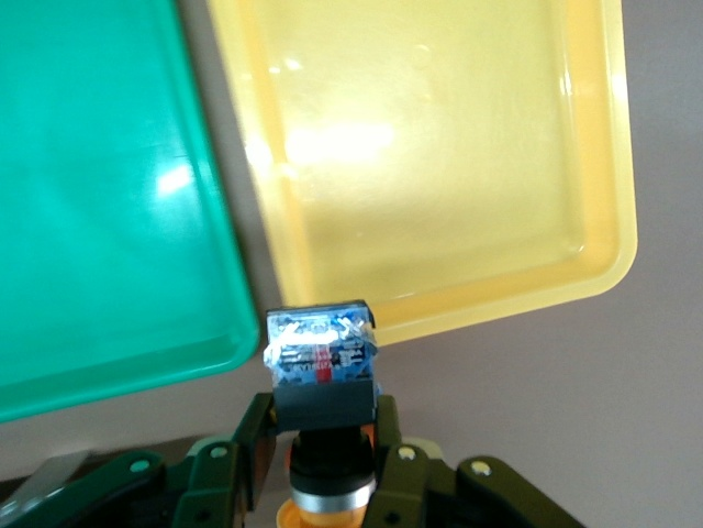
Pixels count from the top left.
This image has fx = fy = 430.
For my depth test, please say which of the spot at (x=258, y=156) and the spot at (x=515, y=317) is the farther object.
=> spot at (x=515, y=317)
Is the blue box at (x=320, y=380) nearer to the camera than the spot at (x=380, y=276), or the other way round?
=> blue box at (x=320, y=380)
Which is at less depth: the spot at (x=685, y=293) or the spot at (x=346, y=61)?
=> spot at (x=346, y=61)
